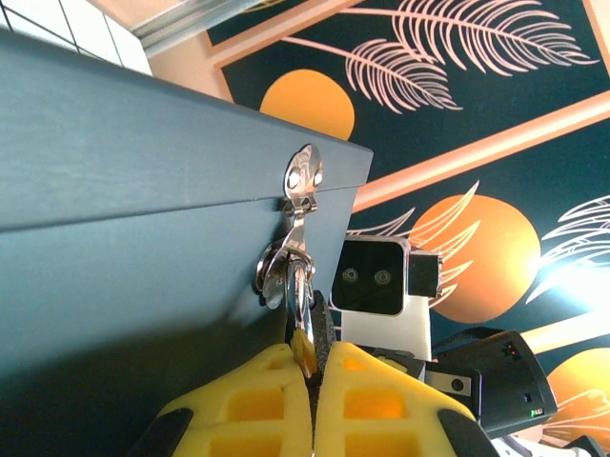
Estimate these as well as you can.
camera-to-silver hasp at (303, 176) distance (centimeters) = 10.8
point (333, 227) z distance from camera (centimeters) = 15.1
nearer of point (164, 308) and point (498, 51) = point (164, 308)
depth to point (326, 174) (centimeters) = 12.4
